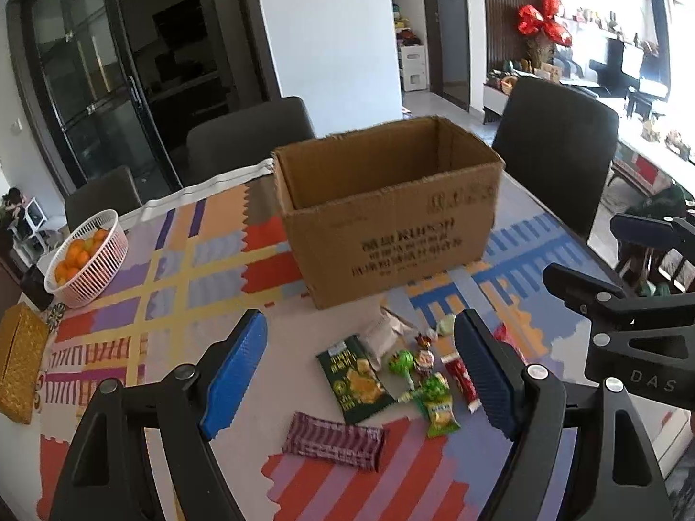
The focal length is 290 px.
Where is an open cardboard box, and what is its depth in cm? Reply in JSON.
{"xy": [387, 217], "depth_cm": 27.9}
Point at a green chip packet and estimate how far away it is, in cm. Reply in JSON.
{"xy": [356, 380], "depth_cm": 26.7}
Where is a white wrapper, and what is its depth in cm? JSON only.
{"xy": [380, 333], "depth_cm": 29.3}
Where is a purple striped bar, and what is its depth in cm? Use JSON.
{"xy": [333, 434], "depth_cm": 23.4}
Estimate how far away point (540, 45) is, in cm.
184.9
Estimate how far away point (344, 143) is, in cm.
37.1
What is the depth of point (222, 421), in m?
0.07
